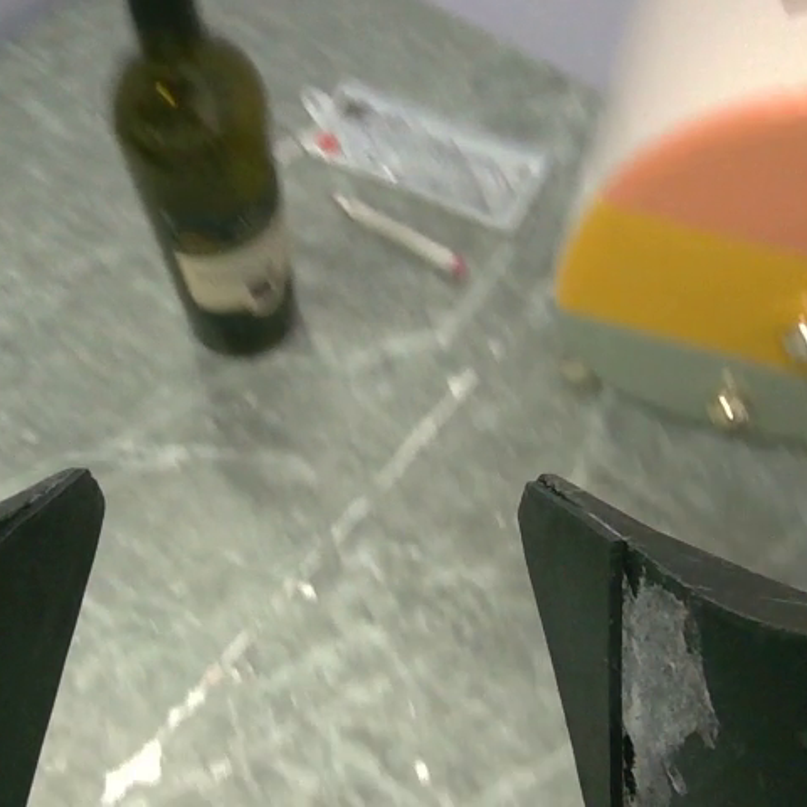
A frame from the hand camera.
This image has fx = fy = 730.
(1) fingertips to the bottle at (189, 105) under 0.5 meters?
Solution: yep
